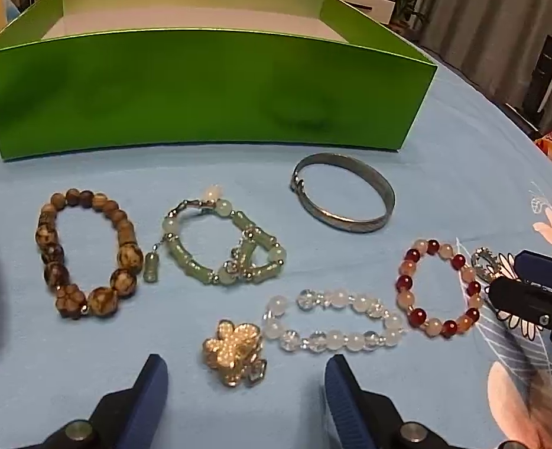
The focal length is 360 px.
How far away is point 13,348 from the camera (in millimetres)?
107

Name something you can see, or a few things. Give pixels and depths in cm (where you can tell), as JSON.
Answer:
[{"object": "red bead bracelet", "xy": [437, 287]}, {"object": "silver bangle", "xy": [343, 202]}, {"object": "clear bead bracelet", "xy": [331, 323]}, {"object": "jade bracelet", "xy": [221, 255]}, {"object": "green box", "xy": [204, 89], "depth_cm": 18.7}, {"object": "gold flower brooch", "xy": [236, 352], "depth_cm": 11.7}]

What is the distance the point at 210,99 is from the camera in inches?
7.58

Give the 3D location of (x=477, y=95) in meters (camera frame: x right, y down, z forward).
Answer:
(0.297, -0.196, 0.451)

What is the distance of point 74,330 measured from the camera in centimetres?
12.0

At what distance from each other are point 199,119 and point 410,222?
0.136 m

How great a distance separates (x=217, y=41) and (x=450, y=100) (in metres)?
0.332

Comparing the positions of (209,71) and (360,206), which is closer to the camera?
(209,71)

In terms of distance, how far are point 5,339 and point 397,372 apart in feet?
0.532

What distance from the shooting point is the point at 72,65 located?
0.151 m

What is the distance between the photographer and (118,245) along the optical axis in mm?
151

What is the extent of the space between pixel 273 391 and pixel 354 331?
45 mm

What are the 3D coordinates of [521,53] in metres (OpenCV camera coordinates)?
(1.590, -1.147, 1.754)

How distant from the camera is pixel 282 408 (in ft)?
0.388

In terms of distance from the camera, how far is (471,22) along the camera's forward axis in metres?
2.033

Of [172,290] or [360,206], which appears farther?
[360,206]

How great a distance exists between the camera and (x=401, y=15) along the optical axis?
226.8 cm

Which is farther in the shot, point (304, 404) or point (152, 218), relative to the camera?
point (152, 218)
